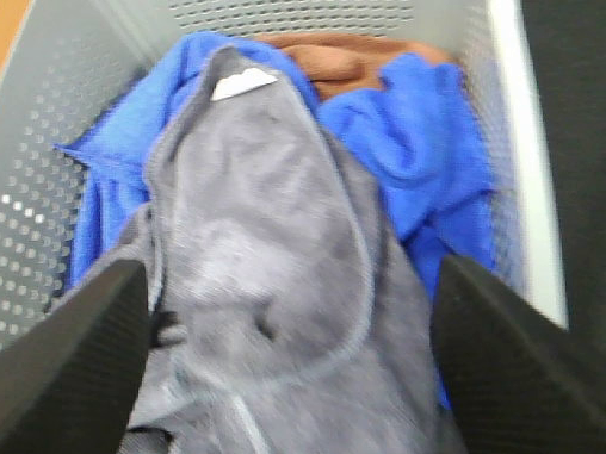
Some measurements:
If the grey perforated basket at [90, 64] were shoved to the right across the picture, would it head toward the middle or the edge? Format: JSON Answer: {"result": "the middle"}
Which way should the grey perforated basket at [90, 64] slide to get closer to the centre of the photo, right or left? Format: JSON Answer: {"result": "right"}
